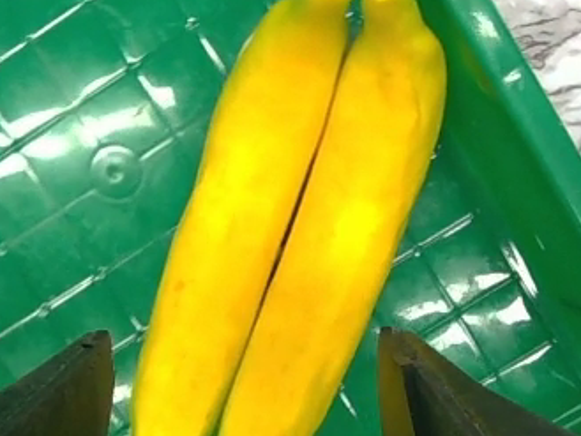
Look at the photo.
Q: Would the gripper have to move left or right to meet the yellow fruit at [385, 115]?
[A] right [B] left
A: [A] right
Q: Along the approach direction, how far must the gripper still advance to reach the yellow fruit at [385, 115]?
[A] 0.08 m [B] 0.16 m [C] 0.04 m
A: [A] 0.08 m
